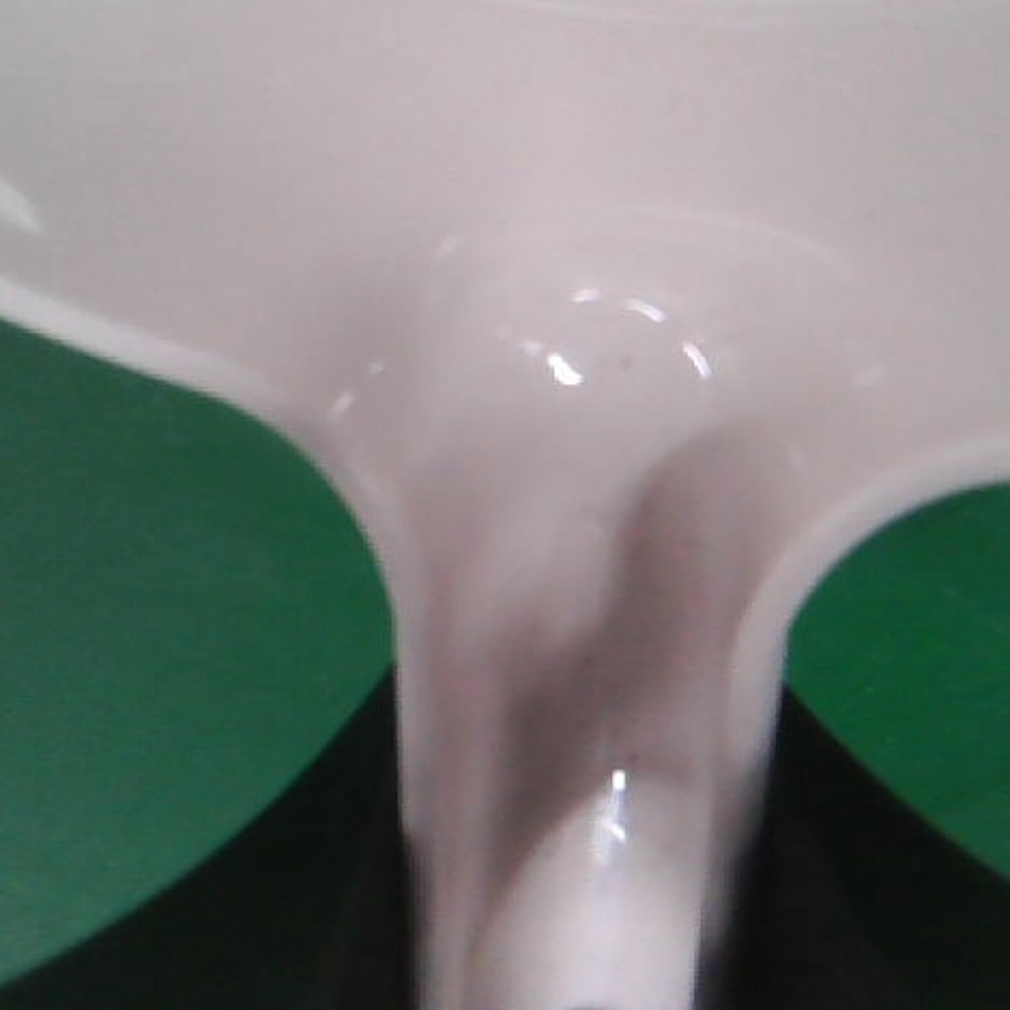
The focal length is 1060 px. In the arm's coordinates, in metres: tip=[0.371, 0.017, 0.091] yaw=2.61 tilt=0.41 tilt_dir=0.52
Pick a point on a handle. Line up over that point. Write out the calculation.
Handle: at (581, 837)
Going straight down, the gripper lands at: (571, 710)
Offset right in the picture: about 0.005 m
Offset up in the picture: about 0.012 m (as if seen from straight overhead; perspective puts the point's pixel below the landing spot)
Picture right, in the arm's axes = (cos(yaw), sin(yaw)) = (cos(2.61), sin(2.61)) = (-0.862, 0.507)
Picture up, in the arm's axes = (-sin(yaw), cos(yaw)) = (-0.507, -0.862)
Move = offset right * picture right + offset up * picture up = 0.005 * (-0.862, 0.507) + 0.012 * (-0.507, -0.862) = (-0.010, -0.008) m
Goal = tip + move = (0.371, 0.017) + (-0.010, -0.008) = (0.361, 0.009) m
Distance to move = sqrt((-0.010)^2 + (-0.008)^2) = 0.013 m
Already lined up (within 0.02 m)? 0.013 < 0.02, so yes
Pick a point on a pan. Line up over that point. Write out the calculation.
Pan: at (604, 237)
Going straight down, the gripper lands at: (571, 710)
Offset right in the picture: about -0.004 m
Offset up in the picture: about 0.042 m
Picture right, in the arm's axes = (cos(yaw), sin(yaw)) = (cos(2.61), sin(2.61)) = (-0.862, 0.507)
Picture up, in the arm's axes = (-sin(yaw), cos(yaw)) = (-0.507, -0.862)
Move = offset right * picture right + offset up * picture up = -0.004 * (-0.862, 0.507) + 0.042 * (-0.507, -0.862) = (-0.018, -0.038) m
Goal = tip + move = (0.371, 0.017) + (-0.018, -0.038) = (0.353, -0.021) m
Distance to move = sqrt((-0.018)^2 + (-0.038)^2) = 0.042 m
Already lined up (within 0.02 m)? 0.042 >= 0.02, so no
